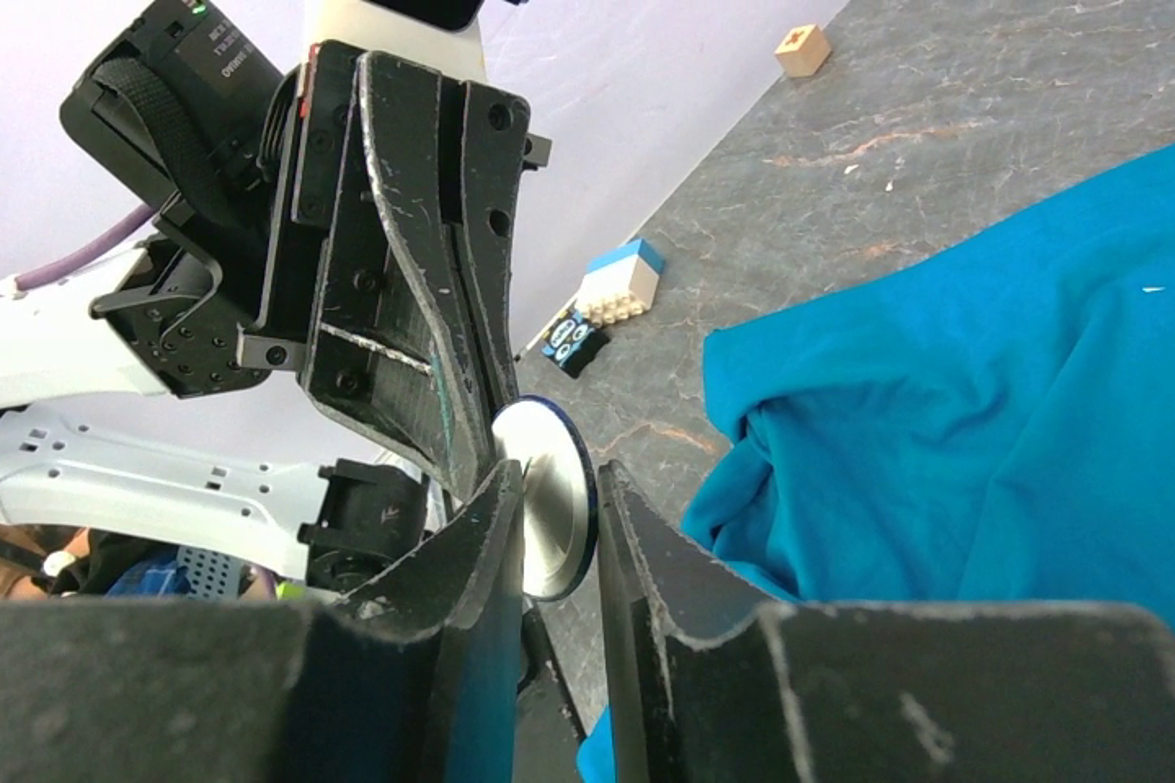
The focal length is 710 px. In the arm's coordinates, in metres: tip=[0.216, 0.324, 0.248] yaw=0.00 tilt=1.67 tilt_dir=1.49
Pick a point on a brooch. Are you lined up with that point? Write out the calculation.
Brooch: pixel (542, 506)
Spot straight below the gripper: (956, 764)
Gap right in the image ≈ -0.003 m
Gap up in the image ≈ -0.009 m (measured in the arm's xy plane; from this camera angle, the point appears above the landing spot)
Image right, in the arm's axes = (cos(yaw), sin(yaw)) = (cos(0.00), sin(0.00)) = (1.000, 0.000)
Image up, in the arm's axes = (-sin(yaw), cos(yaw)) = (0.000, 1.000)
Move = gap right · image right + gap up · image up = -0.003 · (1.000, 0.000) + (-0.009) · (0.000, 1.000) = (-0.003, -0.009) m
Target = tip + move = (0.216, 0.324) + (-0.003, -0.009) = (0.213, 0.315) m
Distance to move = √((-0.003)² + (-0.009)²) = 0.009 m
Lined up (within 0.02 m)? 0.009 < 0.02, so yes
